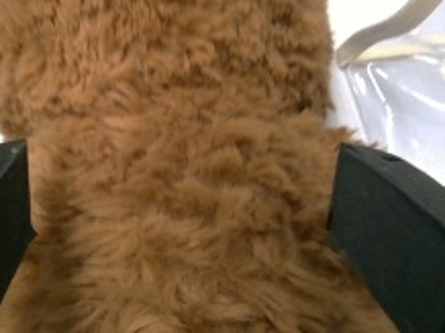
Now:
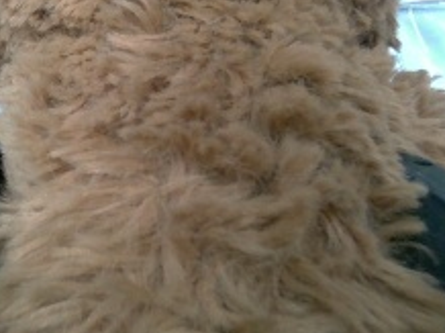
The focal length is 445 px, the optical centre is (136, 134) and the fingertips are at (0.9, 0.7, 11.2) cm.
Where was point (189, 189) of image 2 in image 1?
[159, 224]
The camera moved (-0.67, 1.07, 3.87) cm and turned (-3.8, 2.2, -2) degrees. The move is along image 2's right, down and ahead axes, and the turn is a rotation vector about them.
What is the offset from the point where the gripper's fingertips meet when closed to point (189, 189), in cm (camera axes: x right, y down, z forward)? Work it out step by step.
In image 1: (159, 224)
Lens distortion: small
With the camera's turn undone = (159, 224) rotated by (3.8, -2.2, 2) degrees = (139, 194)
Disparity in x = 139 - 189 = -50 px
Pixels from centre = 139 - 136 = 3 px
Depth = (focal length · move right - pixels from centre · move ahead) / disparity = (445 · (-0.67) - 3 · 3.87) / (-50) = (-298.15 - 11.61) / (-50) = -309.76 / (-50) = 6.2 cm
Right of the camera = (x - centre x) · depth / focal length = (189 - 136) · 6.2 / 445 = 0.7 cm
Down from the camera = (y - centre y) · depth / focal length = (189 - 134) · 6.2 / 445 = 0.8 cm
Offset = (right, down, depth) - fingertips = (0.7, 0.8, 6.2) - (0.9, 0.7, 11.2) = (-0.2, 0.1, -5.0) cm
Between the fingers? maybe
